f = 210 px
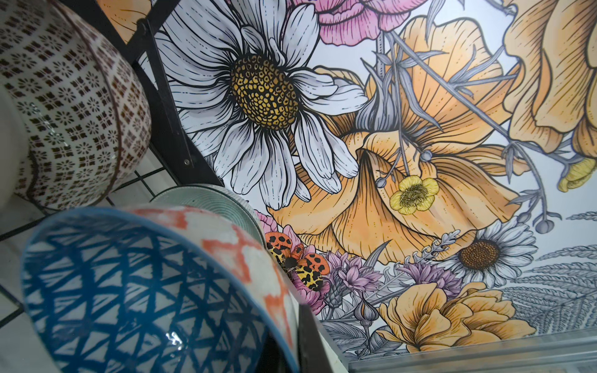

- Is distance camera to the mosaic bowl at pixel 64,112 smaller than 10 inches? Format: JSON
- {"result": true}
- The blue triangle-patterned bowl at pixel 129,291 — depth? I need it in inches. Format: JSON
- {"result_in": 4.2}
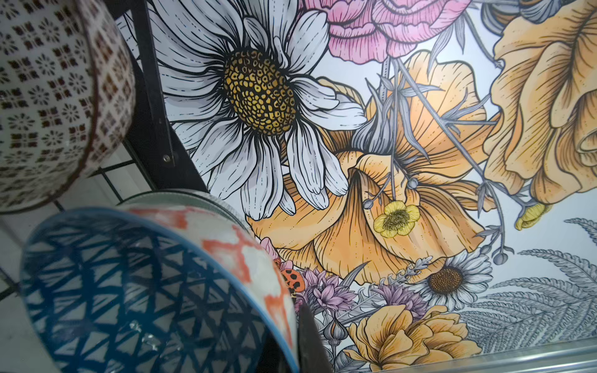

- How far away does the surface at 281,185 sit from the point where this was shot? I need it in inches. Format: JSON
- {"result_in": 12.1}
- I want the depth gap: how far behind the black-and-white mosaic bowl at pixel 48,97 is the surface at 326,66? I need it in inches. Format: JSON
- {"result_in": 5.0}
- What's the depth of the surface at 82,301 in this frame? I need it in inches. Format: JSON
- {"result_in": 3.5}
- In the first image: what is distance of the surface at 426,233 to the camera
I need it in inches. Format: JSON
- {"result_in": 12.9}
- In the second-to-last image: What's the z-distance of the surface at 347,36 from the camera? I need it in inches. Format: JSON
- {"result_in": 9.7}
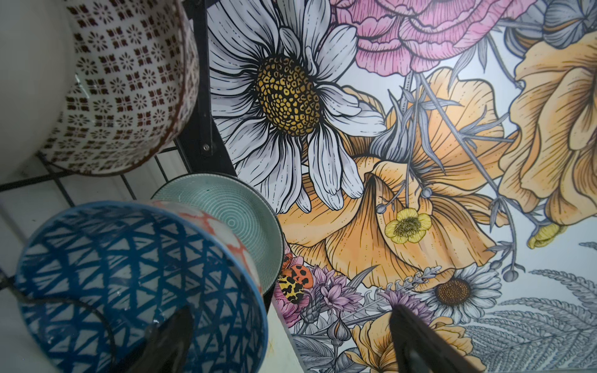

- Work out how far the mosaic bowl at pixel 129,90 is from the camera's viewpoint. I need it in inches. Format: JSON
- {"result_in": 5.8}
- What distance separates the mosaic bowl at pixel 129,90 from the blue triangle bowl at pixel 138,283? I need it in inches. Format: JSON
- {"result_in": 4.9}
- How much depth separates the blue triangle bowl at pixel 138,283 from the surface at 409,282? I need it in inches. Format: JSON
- {"result_in": 8.6}
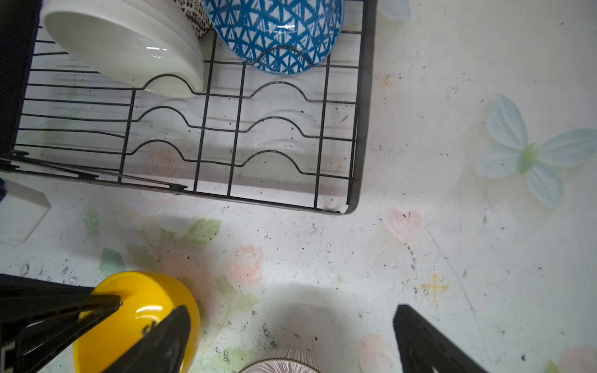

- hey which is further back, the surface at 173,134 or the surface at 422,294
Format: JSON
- {"result": "surface at 173,134"}
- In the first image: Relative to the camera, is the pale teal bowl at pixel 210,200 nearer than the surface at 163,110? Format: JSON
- {"result": true}
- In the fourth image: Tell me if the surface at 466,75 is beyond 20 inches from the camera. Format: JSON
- {"result": false}
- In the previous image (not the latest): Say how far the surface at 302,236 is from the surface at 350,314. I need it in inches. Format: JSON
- {"result_in": 7.1}
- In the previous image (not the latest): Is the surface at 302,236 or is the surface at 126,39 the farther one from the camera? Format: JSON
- {"result": "surface at 302,236"}
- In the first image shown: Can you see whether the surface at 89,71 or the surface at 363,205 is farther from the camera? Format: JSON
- {"result": "surface at 363,205"}
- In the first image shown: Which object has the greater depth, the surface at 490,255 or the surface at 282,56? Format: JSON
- {"result": "surface at 490,255"}
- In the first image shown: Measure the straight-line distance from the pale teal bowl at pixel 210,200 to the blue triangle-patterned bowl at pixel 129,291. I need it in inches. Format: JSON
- {"result_in": 2.9}
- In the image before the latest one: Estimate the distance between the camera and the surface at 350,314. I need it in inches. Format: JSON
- {"result_in": 15.8}
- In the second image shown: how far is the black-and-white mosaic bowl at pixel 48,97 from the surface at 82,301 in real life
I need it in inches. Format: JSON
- {"result_in": 4.4}
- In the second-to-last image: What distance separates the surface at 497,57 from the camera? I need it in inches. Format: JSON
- {"result_in": 9.5}
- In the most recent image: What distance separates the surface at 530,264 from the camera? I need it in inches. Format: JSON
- {"result_in": 8.0}
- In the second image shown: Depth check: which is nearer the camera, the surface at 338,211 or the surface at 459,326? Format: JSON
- {"result": "surface at 338,211"}
